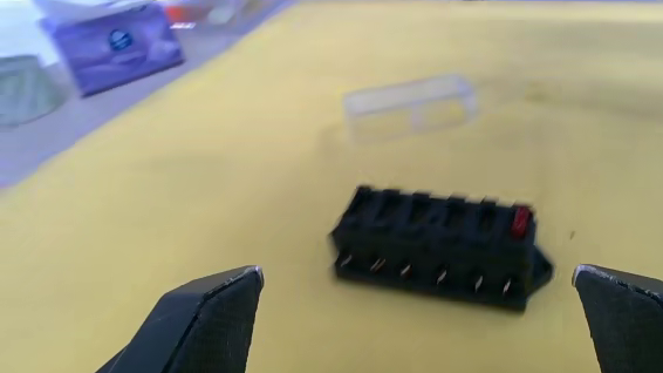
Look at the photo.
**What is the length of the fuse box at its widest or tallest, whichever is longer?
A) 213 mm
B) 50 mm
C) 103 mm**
C)

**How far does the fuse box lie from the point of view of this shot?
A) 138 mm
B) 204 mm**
B)

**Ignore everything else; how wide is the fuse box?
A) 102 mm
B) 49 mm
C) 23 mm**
B)

